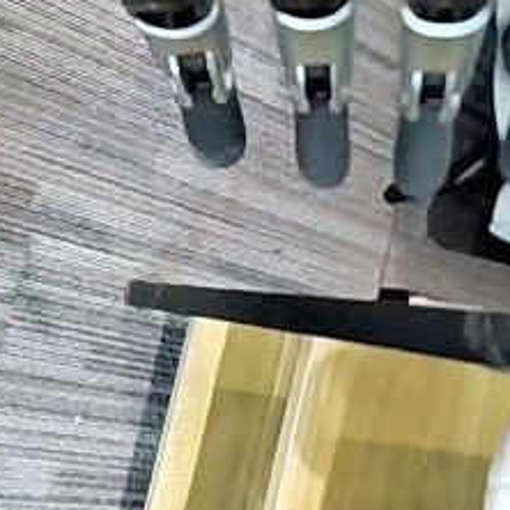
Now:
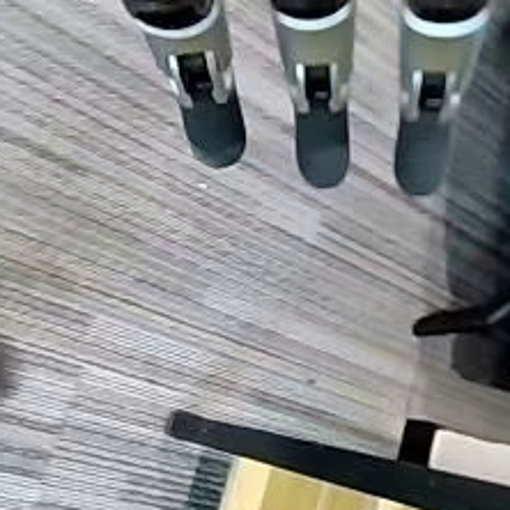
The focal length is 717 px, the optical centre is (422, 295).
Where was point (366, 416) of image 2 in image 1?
[337, 286]
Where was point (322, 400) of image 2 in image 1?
[290, 270]
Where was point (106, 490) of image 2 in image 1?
[69, 359]
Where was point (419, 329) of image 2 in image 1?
[390, 195]
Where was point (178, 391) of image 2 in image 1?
[134, 260]
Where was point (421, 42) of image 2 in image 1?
on the gripper
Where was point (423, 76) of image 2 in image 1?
on the gripper
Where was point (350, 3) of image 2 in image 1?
on the gripper
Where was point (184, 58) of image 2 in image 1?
on the gripper
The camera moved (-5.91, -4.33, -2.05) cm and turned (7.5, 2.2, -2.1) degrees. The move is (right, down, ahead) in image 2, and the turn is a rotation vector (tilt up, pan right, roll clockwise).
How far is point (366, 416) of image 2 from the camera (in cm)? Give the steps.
In image 1: (337, 286)
Lens distortion: small
Corrected for the turn = (337, 286) rotated by (-7.5, -2.2, 2.1) degrees = (307, 377)
Parallax in x = 307 - 366 = -59 px
Pixels from centre = 307 - 422 = -115 px
Depth = (focal length * move right - pixels from centre * move ahead) / parallax = (717 * (-5.91) - (-115) * (-2.05)) / (-59) = (-4237.47 - 235.75) / (-59) = -4473.22 / (-59) = 75.8 cm
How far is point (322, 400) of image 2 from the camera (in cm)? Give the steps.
In image 1: (290, 270)
Lens distortion: small
Corrected for the turn = (290, 270) rotated by (-7.5, -2.2, 2.1) degrees = (260, 359)
Parallax in x = 260 - 322 = -62 px
Pixels from centre = 260 - 422 = -162 px
Depth = (focal length * move right - pixels from centre * move ahead) / parallax = (717 * (-5.91) - (-162) * (-2.05)) / (-62) = (-4237.47 - 332.1) / (-62) = -4569.57 / (-62) = 73.7 cm
